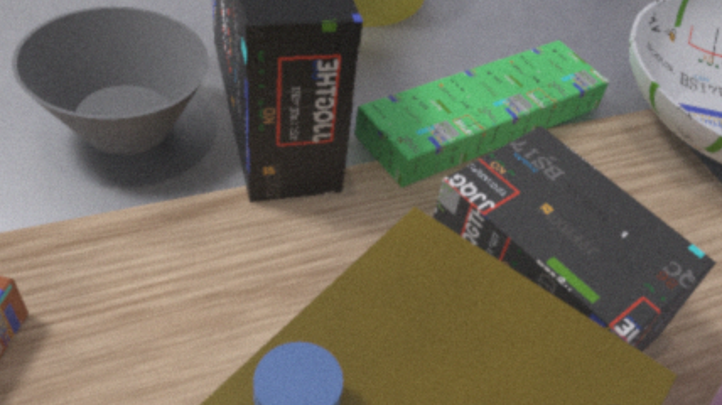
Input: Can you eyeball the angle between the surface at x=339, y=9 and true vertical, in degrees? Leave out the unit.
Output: 90
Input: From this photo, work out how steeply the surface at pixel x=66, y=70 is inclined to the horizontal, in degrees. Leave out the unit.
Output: 62
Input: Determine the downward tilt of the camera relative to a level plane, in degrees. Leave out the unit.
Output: 47
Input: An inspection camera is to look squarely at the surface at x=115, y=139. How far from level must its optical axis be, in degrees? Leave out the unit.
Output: 28
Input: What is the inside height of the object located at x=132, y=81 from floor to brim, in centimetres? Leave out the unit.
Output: 3.4
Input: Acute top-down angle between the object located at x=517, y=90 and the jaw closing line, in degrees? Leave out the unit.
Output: 35
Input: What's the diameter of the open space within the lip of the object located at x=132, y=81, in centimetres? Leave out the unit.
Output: 8.2
